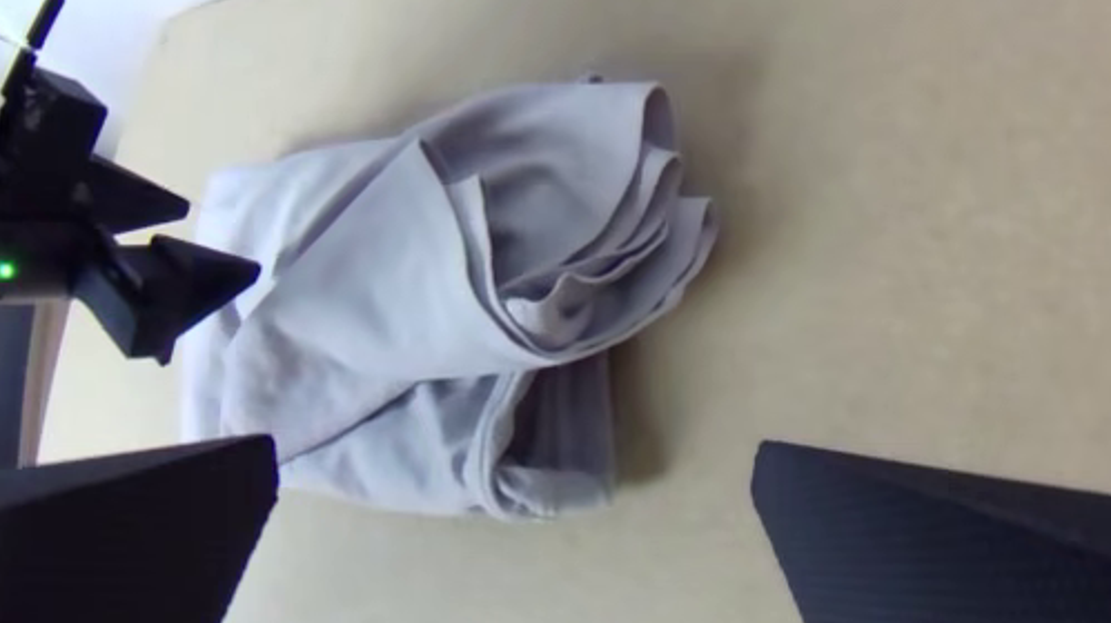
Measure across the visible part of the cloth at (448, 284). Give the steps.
Actual span ≈ 17.5 cm
Opposite edges: (439, 512), (455, 108)
Apparent span = √((455 − 439)² + (512 − 108)²) = 404 px
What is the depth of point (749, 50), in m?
0.312
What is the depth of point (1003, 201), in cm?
23.5
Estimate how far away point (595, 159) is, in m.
0.293
